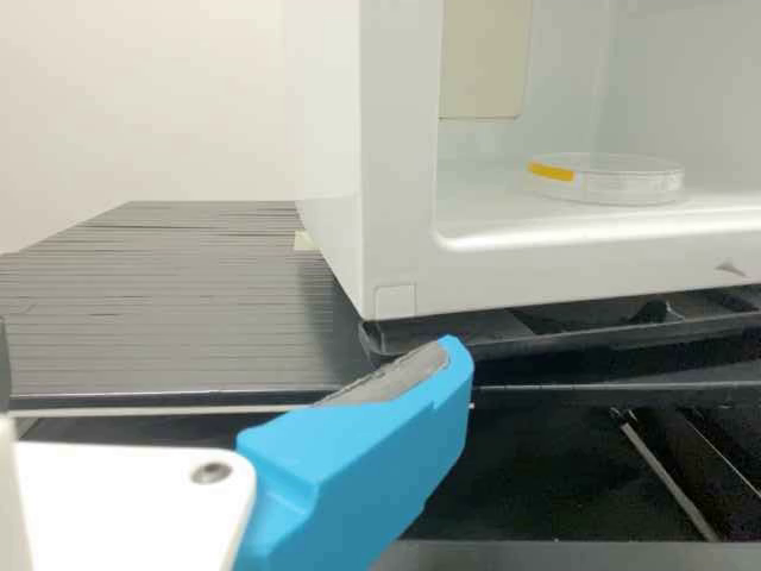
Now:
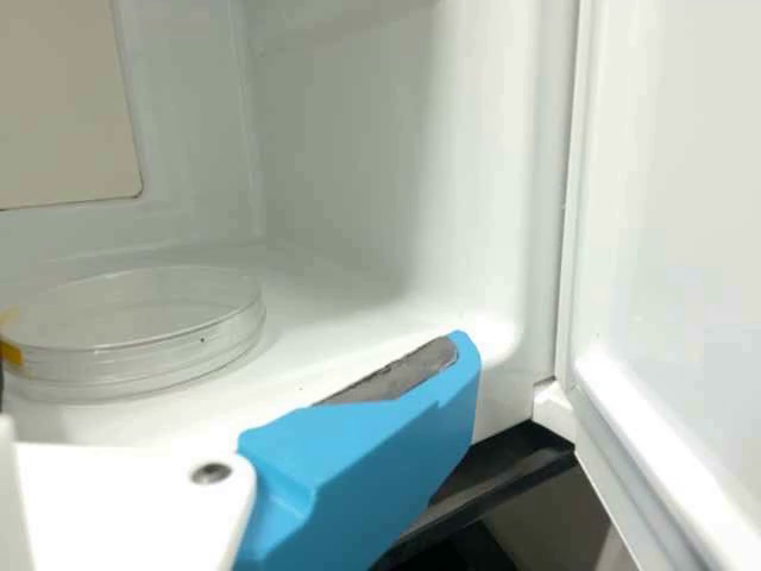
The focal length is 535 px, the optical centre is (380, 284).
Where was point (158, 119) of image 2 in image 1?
[543, 62]
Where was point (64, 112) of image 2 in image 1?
[490, 53]
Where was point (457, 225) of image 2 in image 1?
out of view
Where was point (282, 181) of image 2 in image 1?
[626, 113]
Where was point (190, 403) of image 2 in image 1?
[666, 209]
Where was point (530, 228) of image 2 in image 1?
out of view
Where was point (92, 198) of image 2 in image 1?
[489, 116]
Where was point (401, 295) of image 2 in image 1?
[755, 187]
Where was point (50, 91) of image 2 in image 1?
[486, 38]
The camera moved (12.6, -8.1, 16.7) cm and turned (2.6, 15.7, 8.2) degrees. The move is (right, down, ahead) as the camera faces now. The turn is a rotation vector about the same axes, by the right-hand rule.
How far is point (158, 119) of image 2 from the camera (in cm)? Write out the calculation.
Same point in image 1: (543, 62)
Lens distortion: small
With the camera's turn undone = (543, 62) rotated by (-2.6, -15.7, -8.2) degrees = (361, 88)
Parallax in x = 361 - 158 = 203 px
Pixels from centre = 361 - 380 = -19 px
Depth = (focal length * move right - pixels from centre * move ahead) / parallax = (535 * 12.6 - (-19) * 16.7) / 203 = (6741 - (-317.3)) / 203 = 7058.3 / 203 = 34.8 cm
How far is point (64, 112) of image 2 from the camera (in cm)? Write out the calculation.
Same point in image 1: (490, 53)
Lens distortion: small
With the camera's turn undone = (490, 53) rotated by (-2.6, -15.7, -8.2) degrees = (310, 81)
Parallax in x = 310 - 64 = 246 px
Pixels from centre = 310 - 380 = -70 px
Depth = (focal length * move right - pixels from centre * move ahead) / parallax = (535 * 12.6 - (-70) * 16.7) / 246 = (6741 - (-1169)) / 246 = 7910 / 246 = 32.2 cm
